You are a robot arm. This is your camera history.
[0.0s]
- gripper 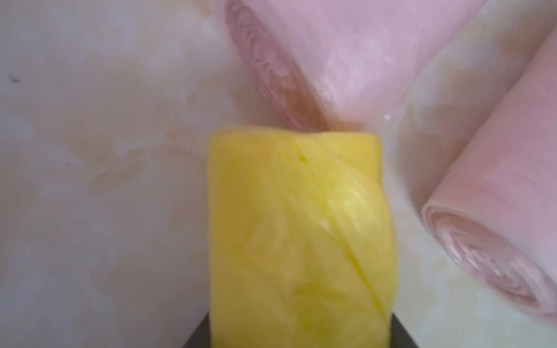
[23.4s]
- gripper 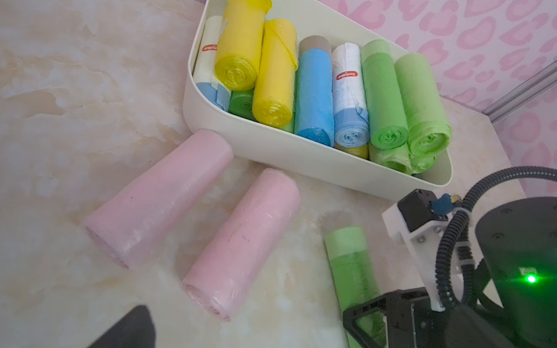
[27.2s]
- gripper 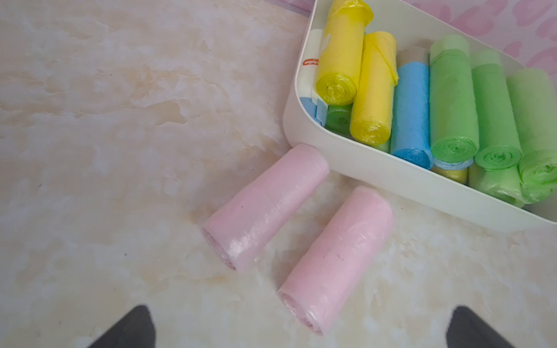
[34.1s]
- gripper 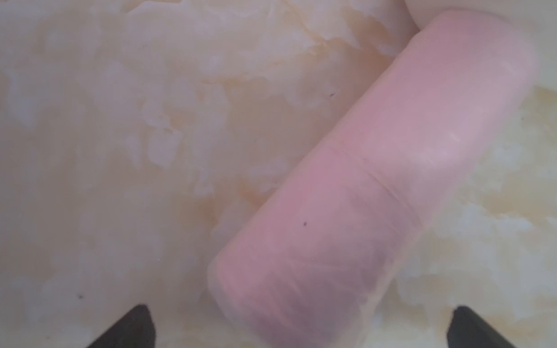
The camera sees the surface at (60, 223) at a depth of 137 mm.
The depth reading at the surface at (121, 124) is 141 mm.
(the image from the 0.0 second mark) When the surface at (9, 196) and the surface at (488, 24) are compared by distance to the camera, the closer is the surface at (9, 196).
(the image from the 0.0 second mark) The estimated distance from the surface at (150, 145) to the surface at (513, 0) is 162 mm.
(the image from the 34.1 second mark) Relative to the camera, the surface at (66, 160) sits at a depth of 140 mm.
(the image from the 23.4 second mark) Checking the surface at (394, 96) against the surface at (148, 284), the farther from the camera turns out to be the surface at (394, 96).
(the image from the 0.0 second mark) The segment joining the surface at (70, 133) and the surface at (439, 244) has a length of 132 mm.
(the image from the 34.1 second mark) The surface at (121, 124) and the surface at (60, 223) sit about 46 mm from each other.
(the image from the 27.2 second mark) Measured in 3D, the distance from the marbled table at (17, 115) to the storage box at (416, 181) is 387 mm.
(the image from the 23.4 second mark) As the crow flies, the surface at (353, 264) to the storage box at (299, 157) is 119 mm.
